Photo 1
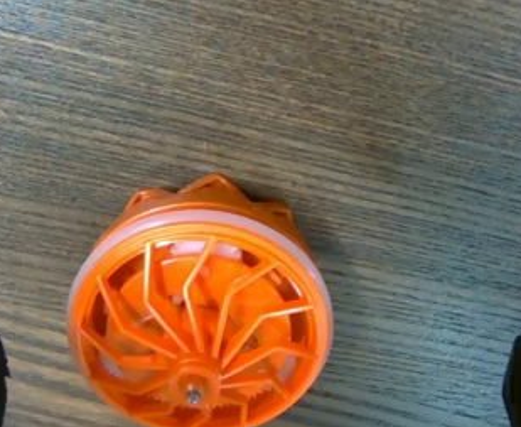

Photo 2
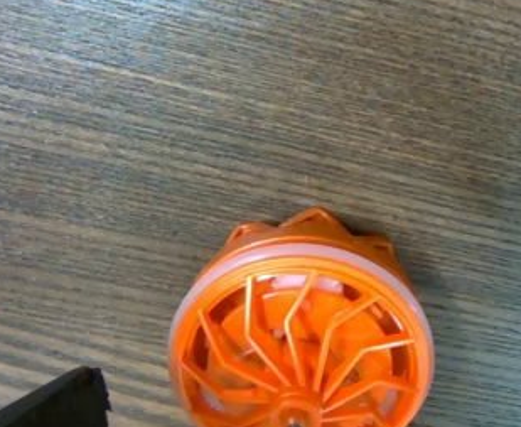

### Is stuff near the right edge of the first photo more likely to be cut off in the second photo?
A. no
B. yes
B.

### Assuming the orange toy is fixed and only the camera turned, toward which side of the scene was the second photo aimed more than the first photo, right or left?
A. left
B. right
A.

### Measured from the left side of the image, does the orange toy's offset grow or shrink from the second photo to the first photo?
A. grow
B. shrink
B.

